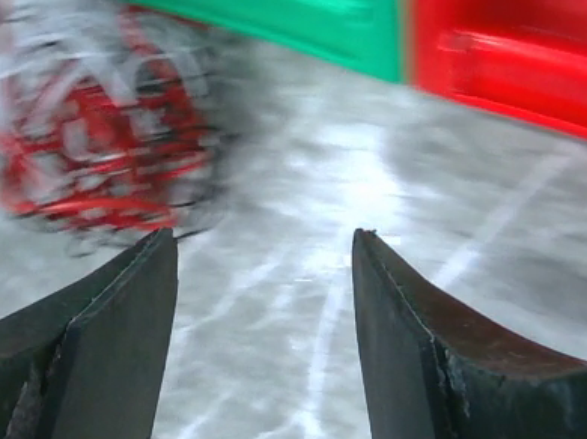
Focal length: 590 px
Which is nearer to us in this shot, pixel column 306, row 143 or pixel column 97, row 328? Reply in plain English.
Of pixel column 97, row 328 and pixel column 306, row 143, the one nearer the lens is pixel column 97, row 328.
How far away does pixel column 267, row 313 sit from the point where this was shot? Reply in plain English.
Pixel column 267, row 313 is at a depth of 25.3 cm.
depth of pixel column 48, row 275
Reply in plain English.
The image puts pixel column 48, row 275 at a depth of 31.0 cm.
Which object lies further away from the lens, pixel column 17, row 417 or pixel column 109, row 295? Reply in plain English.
Of the pair pixel column 17, row 417 and pixel column 109, row 295, the one farther out is pixel column 109, row 295.
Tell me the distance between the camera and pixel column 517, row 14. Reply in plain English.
Looking through the camera, pixel column 517, row 14 is about 18.1 cm away.
